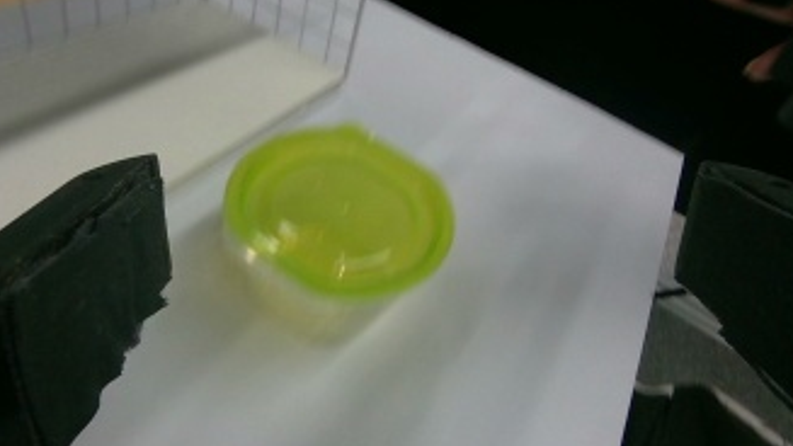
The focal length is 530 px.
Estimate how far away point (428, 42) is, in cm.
52.9
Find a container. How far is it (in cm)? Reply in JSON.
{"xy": [338, 221], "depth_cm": 24.2}
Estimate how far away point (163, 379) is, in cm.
22.4
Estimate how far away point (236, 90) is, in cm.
36.6
